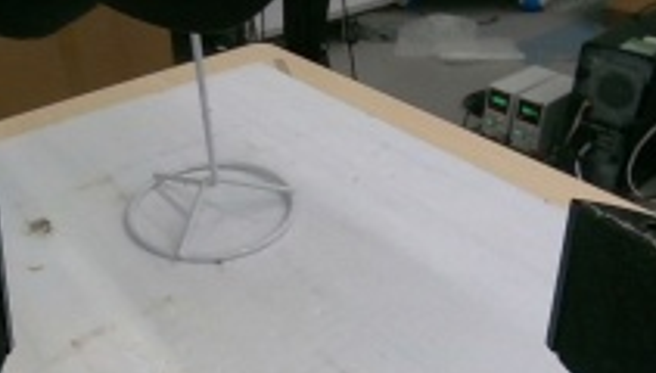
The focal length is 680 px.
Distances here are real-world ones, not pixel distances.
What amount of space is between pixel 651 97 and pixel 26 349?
1542mm

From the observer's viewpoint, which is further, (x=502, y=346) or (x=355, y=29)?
(x=355, y=29)

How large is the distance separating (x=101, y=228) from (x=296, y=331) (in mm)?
191

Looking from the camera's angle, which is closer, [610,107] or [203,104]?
[203,104]

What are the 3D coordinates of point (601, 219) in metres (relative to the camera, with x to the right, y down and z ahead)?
(0.034, 0.004, 0.094)

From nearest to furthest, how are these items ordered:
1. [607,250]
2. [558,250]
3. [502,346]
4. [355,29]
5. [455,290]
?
[607,250] < [502,346] < [455,290] < [558,250] < [355,29]

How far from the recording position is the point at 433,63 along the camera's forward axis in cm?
251.2

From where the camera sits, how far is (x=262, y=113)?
0.69m

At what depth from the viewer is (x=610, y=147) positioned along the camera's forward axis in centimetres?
170.3

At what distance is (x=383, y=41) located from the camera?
2.70 meters

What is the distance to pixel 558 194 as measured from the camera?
0.56 m

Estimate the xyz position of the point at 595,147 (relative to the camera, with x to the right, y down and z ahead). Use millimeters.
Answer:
(618, -89, 1733)

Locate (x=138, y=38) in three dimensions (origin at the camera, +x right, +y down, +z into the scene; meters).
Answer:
(-0.608, -0.475, 2.114)

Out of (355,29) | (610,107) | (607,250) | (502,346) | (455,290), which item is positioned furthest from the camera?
(355,29)

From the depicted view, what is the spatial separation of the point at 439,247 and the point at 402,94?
1819 mm

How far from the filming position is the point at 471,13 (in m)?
2.92

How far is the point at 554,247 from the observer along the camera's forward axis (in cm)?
50.6

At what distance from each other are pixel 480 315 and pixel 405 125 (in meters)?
0.26

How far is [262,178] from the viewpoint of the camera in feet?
1.90

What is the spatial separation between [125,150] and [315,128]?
0.18 m

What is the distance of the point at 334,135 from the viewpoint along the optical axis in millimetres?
649

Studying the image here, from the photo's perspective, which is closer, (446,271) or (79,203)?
(446,271)

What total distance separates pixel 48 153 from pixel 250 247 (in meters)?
0.25
